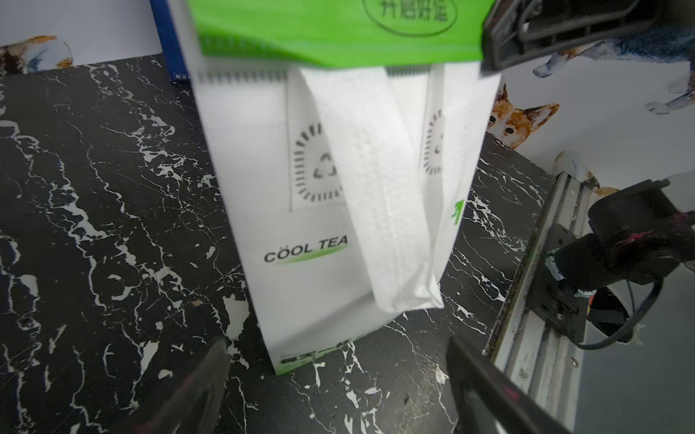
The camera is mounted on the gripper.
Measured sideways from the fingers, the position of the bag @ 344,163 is 0.001 metres to the right.
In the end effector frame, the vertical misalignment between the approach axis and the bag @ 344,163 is 0.066 metres up.
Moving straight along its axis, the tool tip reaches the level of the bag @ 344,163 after 0.012 metres.
